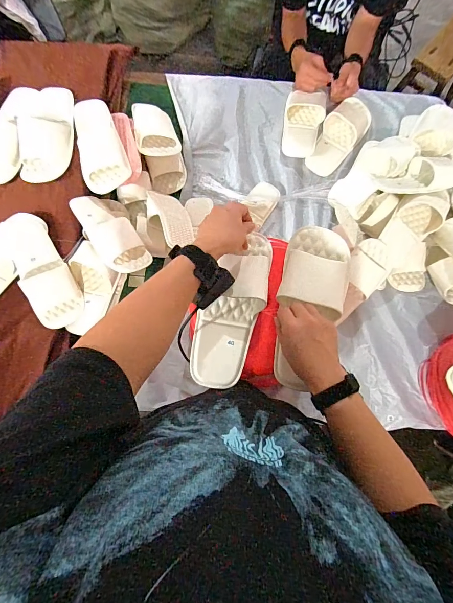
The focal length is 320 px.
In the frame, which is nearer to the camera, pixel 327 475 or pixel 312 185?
pixel 327 475

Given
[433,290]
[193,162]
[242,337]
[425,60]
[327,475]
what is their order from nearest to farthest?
[327,475]
[242,337]
[433,290]
[193,162]
[425,60]

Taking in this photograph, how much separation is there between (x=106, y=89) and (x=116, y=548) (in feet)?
3.418

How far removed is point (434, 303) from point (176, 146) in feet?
2.572

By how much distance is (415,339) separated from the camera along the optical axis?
78.7cm

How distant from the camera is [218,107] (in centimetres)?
95.7

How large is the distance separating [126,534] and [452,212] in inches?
37.29

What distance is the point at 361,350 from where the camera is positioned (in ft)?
2.502

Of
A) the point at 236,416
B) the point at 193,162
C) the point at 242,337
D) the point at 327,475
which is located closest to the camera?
the point at 327,475

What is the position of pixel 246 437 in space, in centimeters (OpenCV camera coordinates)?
(2.1, 13.8, 31.8)

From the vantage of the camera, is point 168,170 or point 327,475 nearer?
point 327,475

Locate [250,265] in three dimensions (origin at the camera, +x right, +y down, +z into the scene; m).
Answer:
(0.040, -0.060, 0.530)

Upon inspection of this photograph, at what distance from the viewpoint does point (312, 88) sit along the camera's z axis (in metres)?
0.945

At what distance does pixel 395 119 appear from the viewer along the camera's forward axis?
982mm

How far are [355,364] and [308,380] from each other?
389 millimetres

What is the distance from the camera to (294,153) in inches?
35.65

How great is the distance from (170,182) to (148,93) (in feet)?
0.969

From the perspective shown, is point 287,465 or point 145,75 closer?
point 287,465

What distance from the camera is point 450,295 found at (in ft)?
2.487

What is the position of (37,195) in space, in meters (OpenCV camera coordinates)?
(-0.458, -0.256, 0.787)

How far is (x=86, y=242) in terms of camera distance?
0.744 m

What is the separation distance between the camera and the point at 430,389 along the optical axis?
73.5cm

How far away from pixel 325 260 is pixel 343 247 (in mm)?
46
